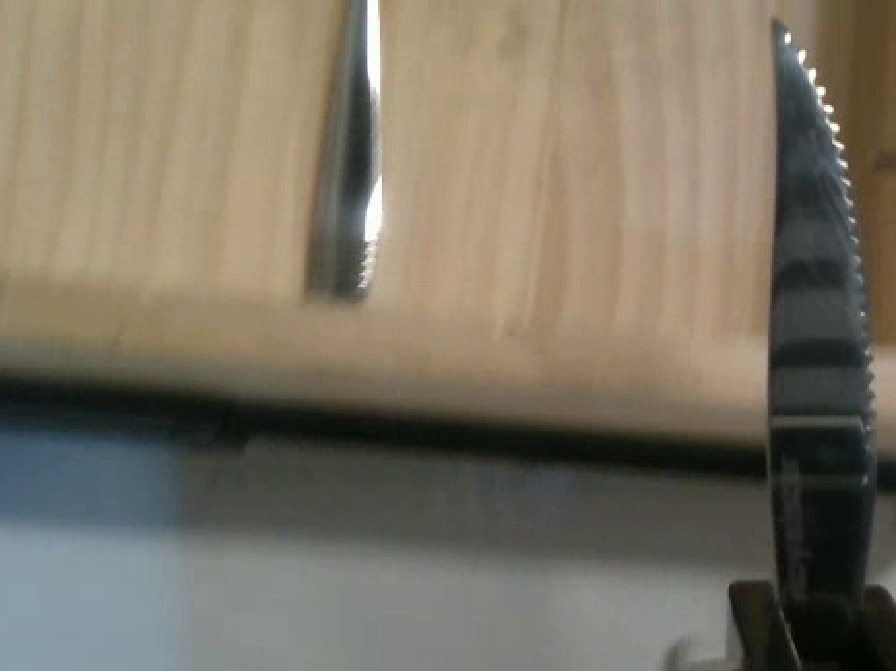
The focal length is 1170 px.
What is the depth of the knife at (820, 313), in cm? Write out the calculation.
Real span ≈ 1.3 cm
Endpoints: (770, 313), (865, 313)
Span in pixels = 865 - 770 = 95 px
Depth = focal length × real span / span in pixels = 1170 × 1.3 / 95 = 16.0 cm
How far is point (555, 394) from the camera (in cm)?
28.9
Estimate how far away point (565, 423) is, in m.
0.319
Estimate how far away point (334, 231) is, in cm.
36.8
